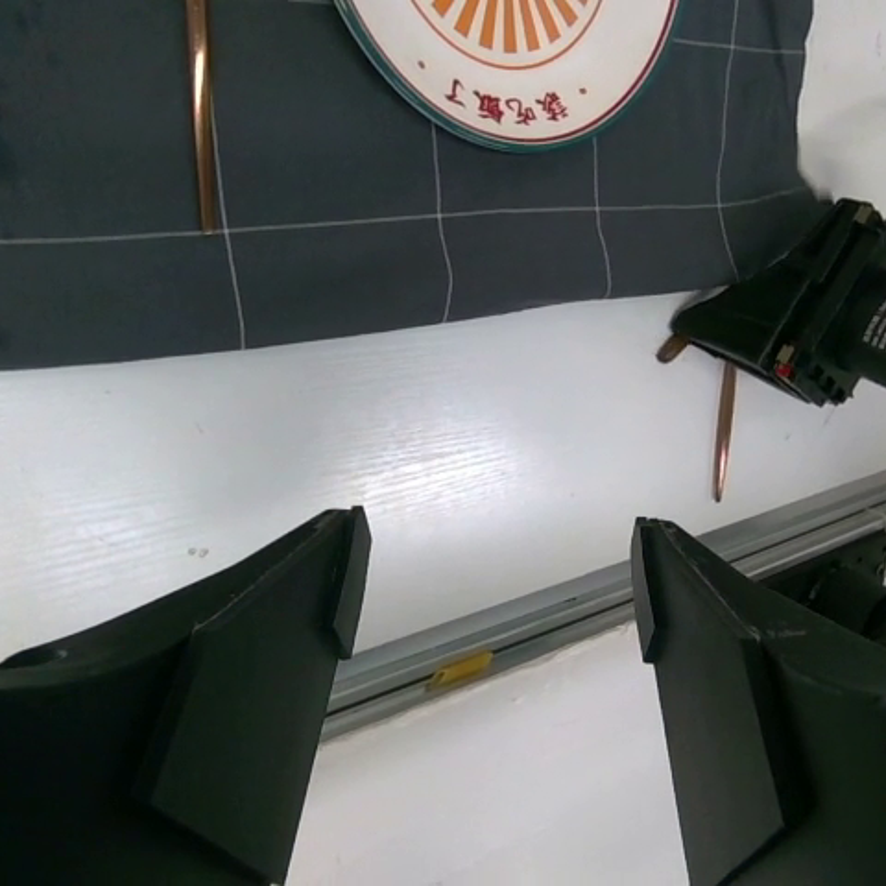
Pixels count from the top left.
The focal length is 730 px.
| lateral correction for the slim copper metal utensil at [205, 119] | left: 12cm |
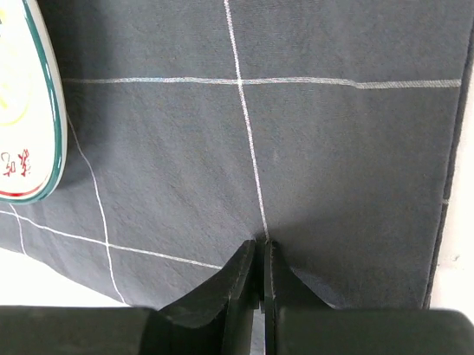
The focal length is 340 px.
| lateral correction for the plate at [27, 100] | left: 10cm |
